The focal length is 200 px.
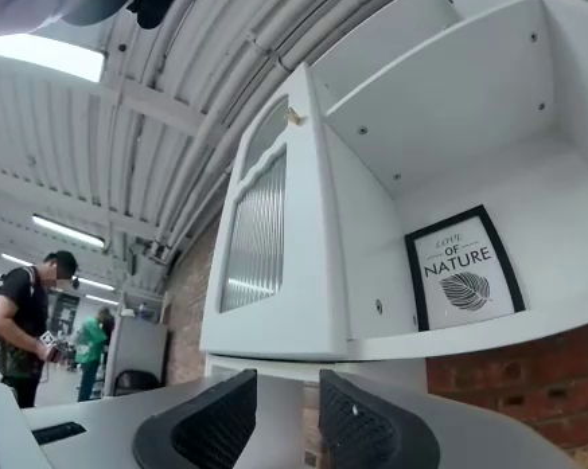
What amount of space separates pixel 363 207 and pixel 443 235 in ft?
0.567

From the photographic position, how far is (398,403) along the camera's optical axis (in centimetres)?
5.7

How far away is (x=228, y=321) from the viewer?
0.823 feet

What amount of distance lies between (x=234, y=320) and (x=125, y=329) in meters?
2.110

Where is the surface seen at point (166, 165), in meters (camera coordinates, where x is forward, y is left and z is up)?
(1.838, 1.271, 0.740)

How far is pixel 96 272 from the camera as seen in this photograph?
3.044 metres

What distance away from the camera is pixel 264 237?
0.273 meters

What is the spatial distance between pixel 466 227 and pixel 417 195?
0.392 feet

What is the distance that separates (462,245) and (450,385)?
0.239m

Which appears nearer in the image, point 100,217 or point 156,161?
point 156,161

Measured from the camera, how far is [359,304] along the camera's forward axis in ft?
0.523

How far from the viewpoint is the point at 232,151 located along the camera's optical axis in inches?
55.17

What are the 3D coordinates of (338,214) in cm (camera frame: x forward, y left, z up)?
(19.7, -4.3, 2.0)

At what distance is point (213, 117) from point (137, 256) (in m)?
2.844

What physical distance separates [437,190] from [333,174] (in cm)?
26.0

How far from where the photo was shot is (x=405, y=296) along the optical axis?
25.6 cm

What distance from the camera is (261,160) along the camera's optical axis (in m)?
0.376

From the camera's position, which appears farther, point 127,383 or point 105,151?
point 105,151

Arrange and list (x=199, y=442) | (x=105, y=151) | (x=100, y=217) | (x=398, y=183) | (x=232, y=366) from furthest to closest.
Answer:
1. (x=100, y=217)
2. (x=105, y=151)
3. (x=398, y=183)
4. (x=232, y=366)
5. (x=199, y=442)

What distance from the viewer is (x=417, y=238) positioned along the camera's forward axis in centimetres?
34.2

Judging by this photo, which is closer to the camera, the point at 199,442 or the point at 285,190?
the point at 199,442

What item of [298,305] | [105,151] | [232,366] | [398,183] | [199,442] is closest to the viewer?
[199,442]

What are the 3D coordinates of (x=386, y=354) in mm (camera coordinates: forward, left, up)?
(112, -62, -75)
